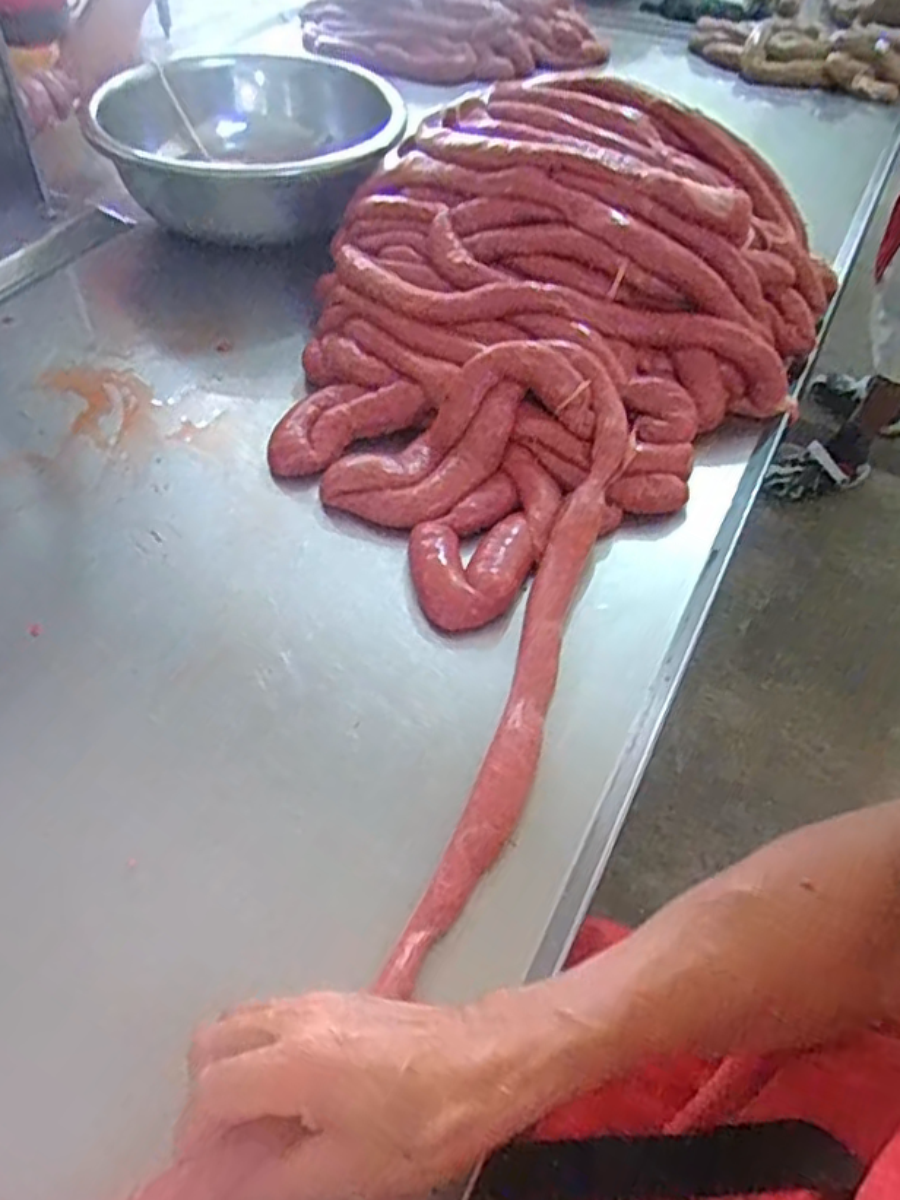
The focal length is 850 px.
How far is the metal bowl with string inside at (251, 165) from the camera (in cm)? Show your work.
Endpoints: (82, 124), (407, 124)
Real size ≈ 36.1 cm
Size in the image = 407 - 82 = 325 px
Depth = focal length × real size / size in the image = 850 × 36.1 / 325 = 94.4 cm
